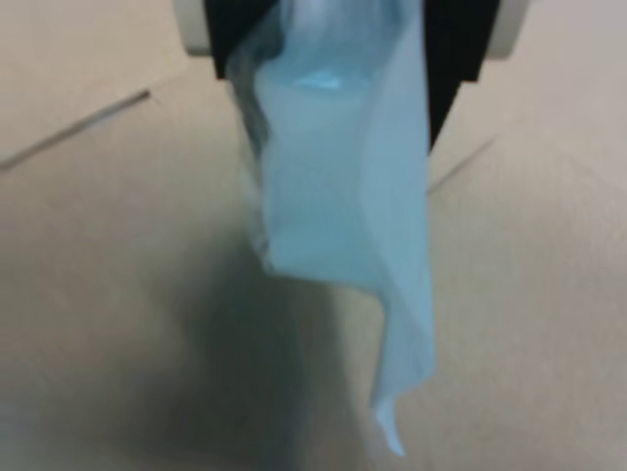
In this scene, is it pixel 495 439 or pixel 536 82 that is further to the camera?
pixel 536 82

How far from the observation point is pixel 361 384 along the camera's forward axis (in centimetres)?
12.9

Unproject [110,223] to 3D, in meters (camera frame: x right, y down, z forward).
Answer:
(-0.048, -0.003, 0.141)

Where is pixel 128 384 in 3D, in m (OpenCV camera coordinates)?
(-0.037, 0.030, 0.121)

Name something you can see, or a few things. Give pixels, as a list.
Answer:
- packet (338,225)

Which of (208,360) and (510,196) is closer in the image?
(208,360)

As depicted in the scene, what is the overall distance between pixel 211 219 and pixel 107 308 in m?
0.032

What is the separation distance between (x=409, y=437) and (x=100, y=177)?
0.093 meters

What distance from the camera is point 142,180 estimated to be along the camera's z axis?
0.150 m

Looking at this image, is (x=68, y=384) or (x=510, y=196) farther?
(x=510, y=196)

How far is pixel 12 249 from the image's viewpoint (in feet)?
0.437

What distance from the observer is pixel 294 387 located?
126 mm

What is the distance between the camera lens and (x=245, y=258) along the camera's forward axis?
0.142m

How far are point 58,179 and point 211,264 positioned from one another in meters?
0.043

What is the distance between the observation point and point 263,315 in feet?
0.440

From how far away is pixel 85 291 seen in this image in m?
0.131

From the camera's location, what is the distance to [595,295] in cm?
15.1

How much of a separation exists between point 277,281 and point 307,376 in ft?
0.077
